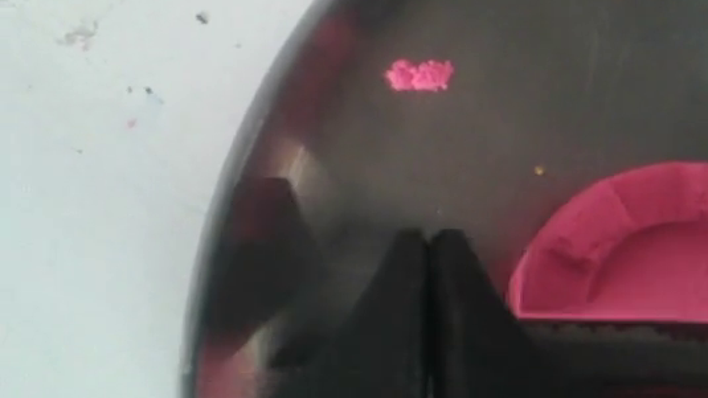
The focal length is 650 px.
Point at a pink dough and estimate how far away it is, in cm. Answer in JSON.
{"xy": [406, 77], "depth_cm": 14.4}
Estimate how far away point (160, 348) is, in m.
0.136
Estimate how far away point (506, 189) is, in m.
0.141
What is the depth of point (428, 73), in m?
0.144
